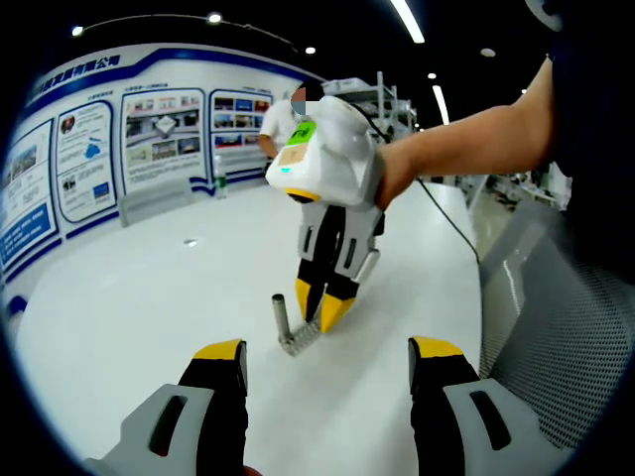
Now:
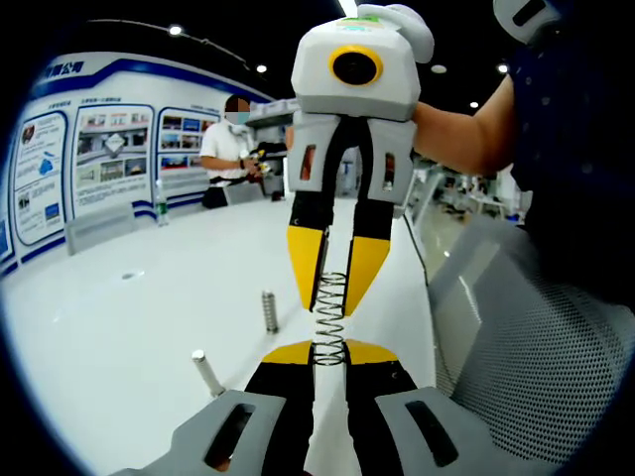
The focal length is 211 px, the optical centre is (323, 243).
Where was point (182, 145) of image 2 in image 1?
[235, 124]
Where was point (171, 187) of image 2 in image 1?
[225, 164]
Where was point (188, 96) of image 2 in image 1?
[237, 78]
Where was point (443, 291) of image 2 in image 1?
[490, 272]
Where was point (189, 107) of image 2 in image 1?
[240, 89]
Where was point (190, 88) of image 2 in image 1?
[239, 71]
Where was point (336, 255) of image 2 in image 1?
[396, 231]
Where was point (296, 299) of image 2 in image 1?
hidden
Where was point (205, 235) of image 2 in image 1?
[267, 208]
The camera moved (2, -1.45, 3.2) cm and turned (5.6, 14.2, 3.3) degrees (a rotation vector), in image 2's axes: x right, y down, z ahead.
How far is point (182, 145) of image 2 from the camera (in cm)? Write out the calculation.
Match in image 1: (235, 124)
Lens distortion: too large to triangulate
Estimated depth ≈ 175.6 cm
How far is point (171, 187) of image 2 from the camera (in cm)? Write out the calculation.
Match in image 1: (225, 164)
Lens distortion: too large to triangulate
Estimated depth ≈ 177.1 cm
